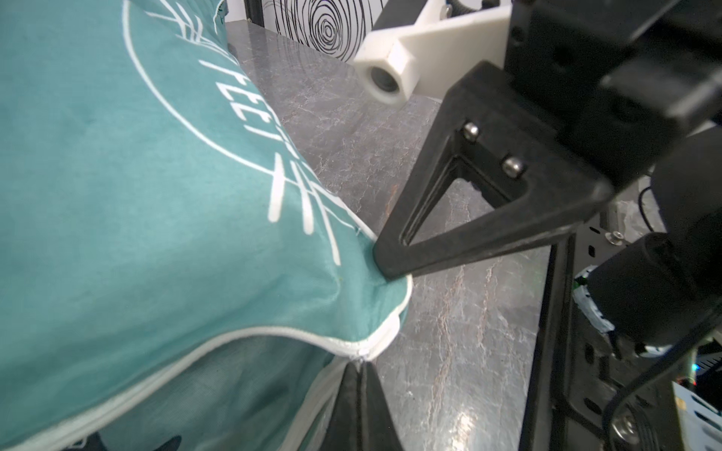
The spot at column 369, row 258 lies at roughly 114 mm from the camera.
The spot at column 546, row 205 lies at roughly 85 mm from the camera.
The spot at column 649, row 139 lies at roughly 66 mm from the camera.
The spot at column 229, row 198 lies at roughly 82 mm from the camera.
The spot at column 580, row 61 lies at roughly 73 mm from the camera.
The spot at column 377, row 302 lies at roughly 105 mm from the camera.
